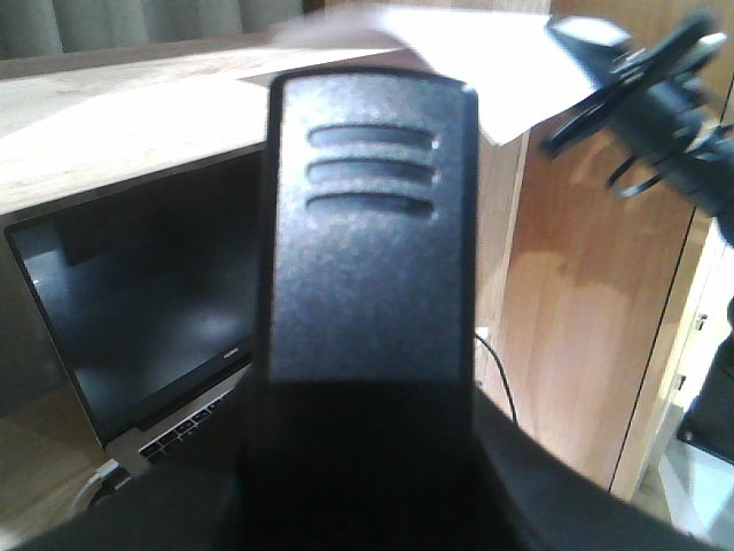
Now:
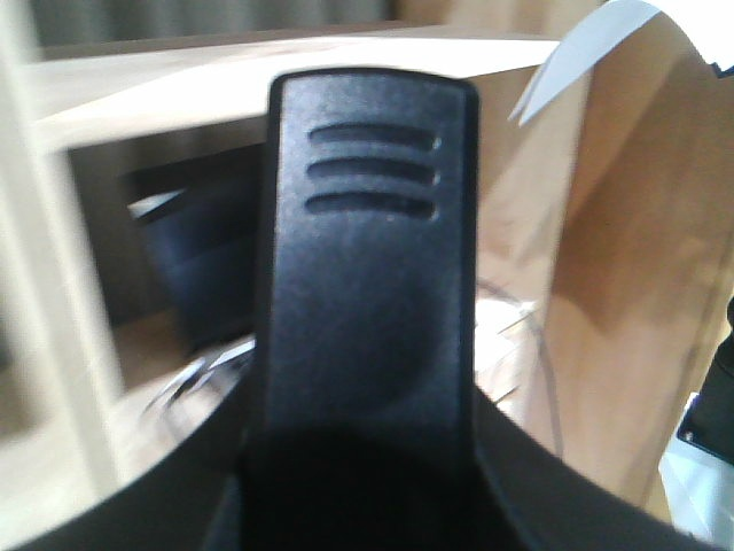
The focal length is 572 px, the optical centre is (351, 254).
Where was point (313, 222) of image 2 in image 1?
moved
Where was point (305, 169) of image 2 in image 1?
moved
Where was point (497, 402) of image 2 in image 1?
hidden
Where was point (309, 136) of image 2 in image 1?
moved
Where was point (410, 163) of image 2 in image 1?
moved
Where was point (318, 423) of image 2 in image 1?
moved
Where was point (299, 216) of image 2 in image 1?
moved
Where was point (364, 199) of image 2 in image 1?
moved
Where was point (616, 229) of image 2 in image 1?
[564, 237]
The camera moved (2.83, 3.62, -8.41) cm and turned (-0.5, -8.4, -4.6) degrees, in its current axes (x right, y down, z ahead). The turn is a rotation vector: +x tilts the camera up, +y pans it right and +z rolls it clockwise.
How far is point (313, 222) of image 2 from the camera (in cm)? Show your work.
Match in image 1: it moved, so can't triangulate
Depth ≈ 8.7 cm
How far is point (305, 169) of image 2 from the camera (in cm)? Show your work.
Match in image 1: it moved, so can't triangulate
Depth ≈ 8.8 cm
